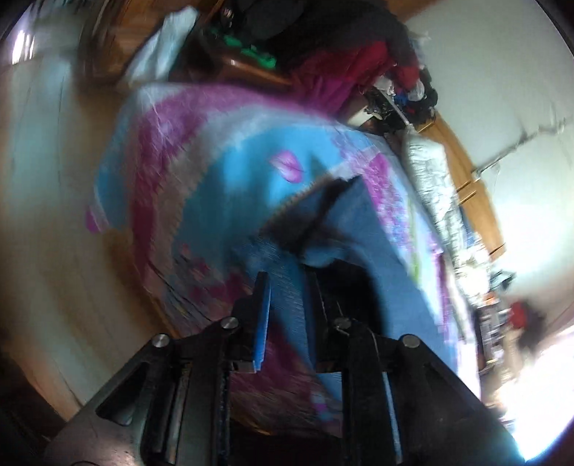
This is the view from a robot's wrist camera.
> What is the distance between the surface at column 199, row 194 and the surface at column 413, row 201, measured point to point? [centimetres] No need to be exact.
104
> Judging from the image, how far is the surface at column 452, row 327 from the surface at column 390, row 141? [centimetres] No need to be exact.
123
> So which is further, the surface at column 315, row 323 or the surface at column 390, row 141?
surface at column 390, row 141
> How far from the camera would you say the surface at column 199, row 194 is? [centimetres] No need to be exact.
18
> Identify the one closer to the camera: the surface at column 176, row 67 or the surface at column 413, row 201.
surface at column 176, row 67
